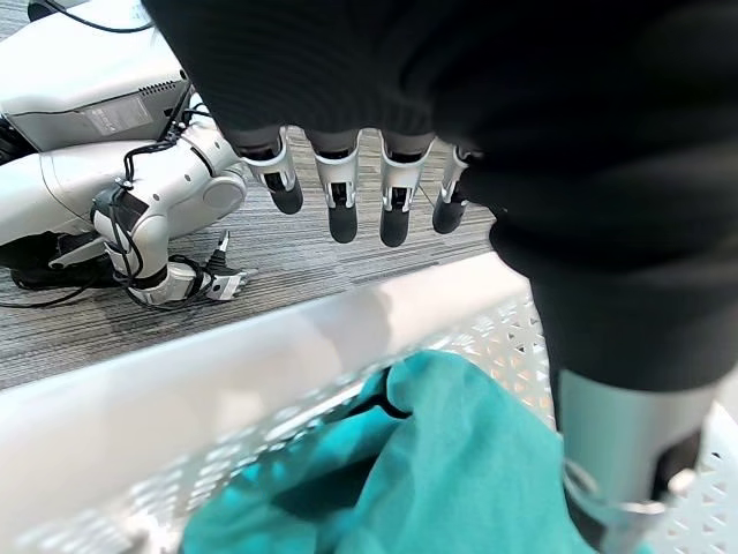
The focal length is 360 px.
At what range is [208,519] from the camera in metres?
0.144

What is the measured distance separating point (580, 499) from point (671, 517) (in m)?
0.235

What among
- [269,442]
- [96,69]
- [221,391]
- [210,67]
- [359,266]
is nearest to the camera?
[210,67]

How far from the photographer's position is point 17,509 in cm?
7.5

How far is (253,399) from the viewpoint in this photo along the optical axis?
9.7 cm

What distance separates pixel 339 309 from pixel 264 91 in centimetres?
6.6

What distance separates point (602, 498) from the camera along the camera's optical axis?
7.2 cm

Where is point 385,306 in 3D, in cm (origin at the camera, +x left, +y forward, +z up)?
(-0.4, 13.2, -0.3)

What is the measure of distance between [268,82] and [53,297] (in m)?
0.682

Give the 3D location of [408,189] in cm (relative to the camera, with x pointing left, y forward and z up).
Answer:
(-1.3, 14.3, 4.3)

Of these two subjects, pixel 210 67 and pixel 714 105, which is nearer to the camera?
pixel 714 105

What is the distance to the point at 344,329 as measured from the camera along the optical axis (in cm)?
11.8

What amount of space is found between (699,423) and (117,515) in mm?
135

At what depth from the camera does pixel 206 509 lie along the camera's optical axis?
14.5 cm

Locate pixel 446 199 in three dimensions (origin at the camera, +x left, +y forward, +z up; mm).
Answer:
(-27, 134, 37)

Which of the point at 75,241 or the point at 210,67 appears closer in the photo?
the point at 210,67

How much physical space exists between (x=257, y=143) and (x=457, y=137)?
62mm

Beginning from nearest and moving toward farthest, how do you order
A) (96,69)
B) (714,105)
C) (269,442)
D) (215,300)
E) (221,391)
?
(714,105) < (221,391) < (269,442) < (96,69) < (215,300)

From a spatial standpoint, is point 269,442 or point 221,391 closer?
point 221,391

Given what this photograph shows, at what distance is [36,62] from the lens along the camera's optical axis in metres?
0.390

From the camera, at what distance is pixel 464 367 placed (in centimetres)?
17.6

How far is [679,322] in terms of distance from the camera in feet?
0.173

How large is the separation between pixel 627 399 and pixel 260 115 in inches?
3.62
